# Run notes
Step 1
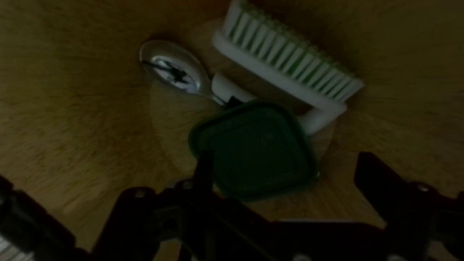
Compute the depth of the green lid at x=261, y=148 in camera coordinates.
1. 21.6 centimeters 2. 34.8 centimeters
1
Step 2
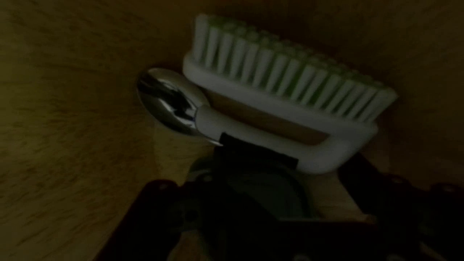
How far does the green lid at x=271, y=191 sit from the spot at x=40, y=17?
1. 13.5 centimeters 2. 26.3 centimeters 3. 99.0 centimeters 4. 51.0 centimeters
1
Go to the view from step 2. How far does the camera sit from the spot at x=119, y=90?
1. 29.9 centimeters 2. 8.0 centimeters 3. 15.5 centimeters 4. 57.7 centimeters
3
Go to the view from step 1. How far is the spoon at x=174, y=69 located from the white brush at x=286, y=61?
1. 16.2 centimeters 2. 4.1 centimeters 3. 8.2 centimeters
3
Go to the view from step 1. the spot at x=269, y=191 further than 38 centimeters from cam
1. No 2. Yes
1
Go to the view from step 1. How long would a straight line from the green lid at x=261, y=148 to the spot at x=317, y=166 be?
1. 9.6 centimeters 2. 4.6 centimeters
2
